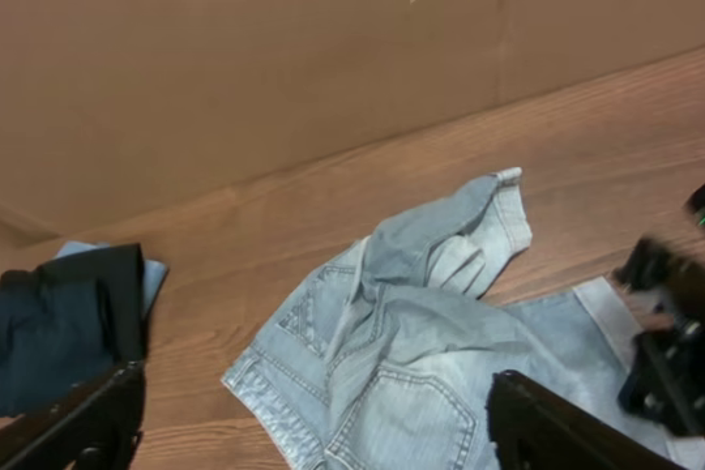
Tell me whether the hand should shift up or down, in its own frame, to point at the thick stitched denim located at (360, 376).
Down
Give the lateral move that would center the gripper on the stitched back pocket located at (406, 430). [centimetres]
Right 8.8 centimetres
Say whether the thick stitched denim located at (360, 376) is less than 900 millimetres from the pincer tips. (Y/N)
Y
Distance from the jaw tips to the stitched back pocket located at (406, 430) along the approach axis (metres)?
0.228 metres
